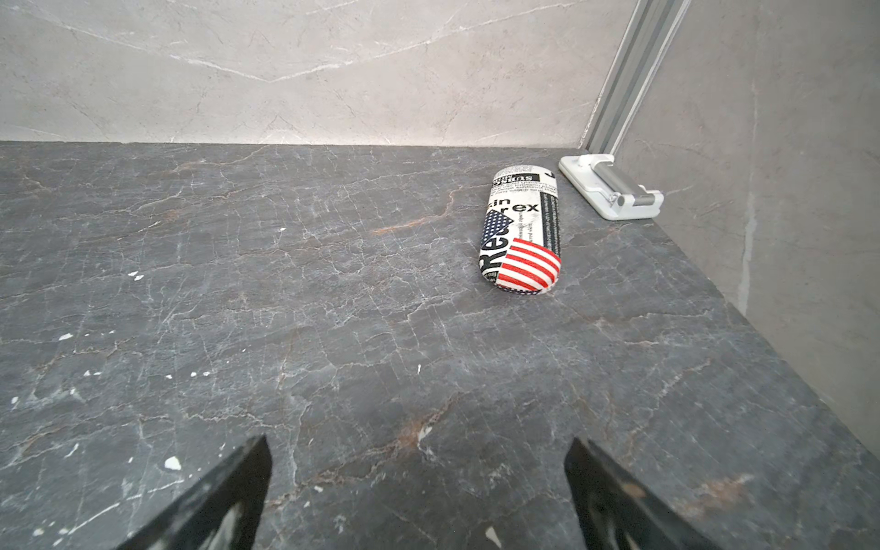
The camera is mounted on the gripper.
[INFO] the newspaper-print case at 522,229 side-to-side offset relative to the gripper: 7.6 cm to the right
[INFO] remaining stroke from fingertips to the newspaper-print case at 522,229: 17.2 cm
